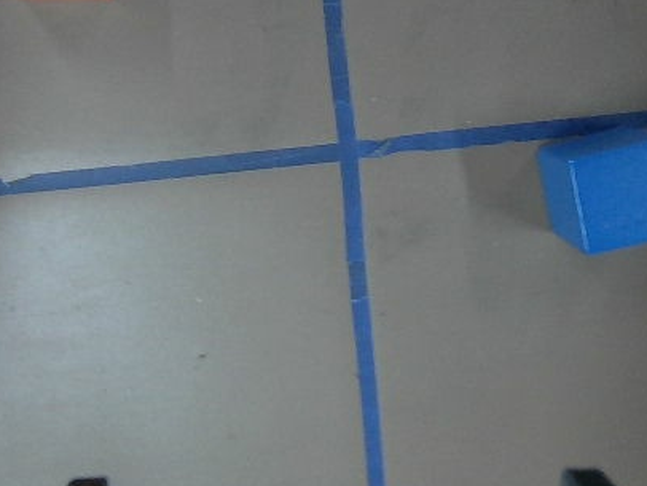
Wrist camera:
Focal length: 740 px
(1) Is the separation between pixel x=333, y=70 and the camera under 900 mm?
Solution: Yes.
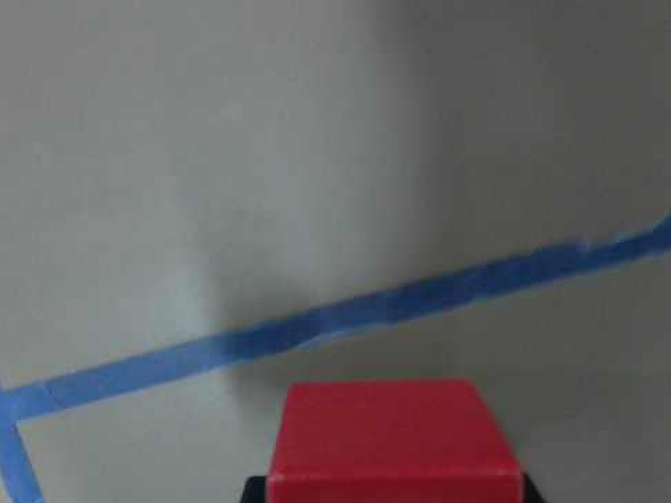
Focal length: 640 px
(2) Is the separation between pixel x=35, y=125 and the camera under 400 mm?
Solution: Yes.
